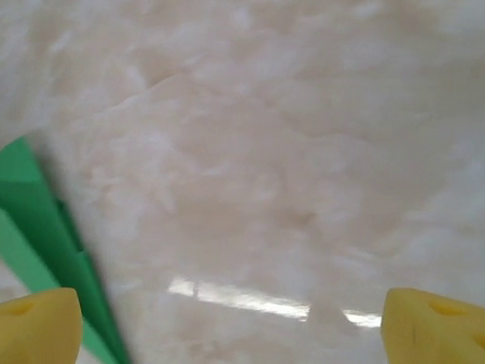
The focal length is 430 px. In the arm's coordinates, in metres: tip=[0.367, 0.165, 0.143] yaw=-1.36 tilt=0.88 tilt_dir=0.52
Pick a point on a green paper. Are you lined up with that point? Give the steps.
Green paper: at (8, 200)
Going straight down, the gripper lands at: (323, 312)
Error right in the image ~ -0.198 m
Error up in the image ~ 0.070 m
Image right, in the arm's axes = (cos(yaw), sin(yaw)) = (cos(-1.36), sin(-1.36)) = (0.209, -0.978)
Image up, in the arm's axes = (-sin(yaw), cos(yaw)) = (0.978, 0.209)
Move = error right * image right + error up * image up = -0.198 * (0.209, -0.978) + 0.070 * (0.978, 0.209) = (0.027, 0.208) m
Target = tip + move = (0.367, 0.165) + (0.027, 0.208) = (0.394, 0.373) m
Length of the move = sqrt(0.027**2 + 0.208**2) = 0.210 m
Lined up (within 0.02 m)? 0.210 >= 0.02, so no
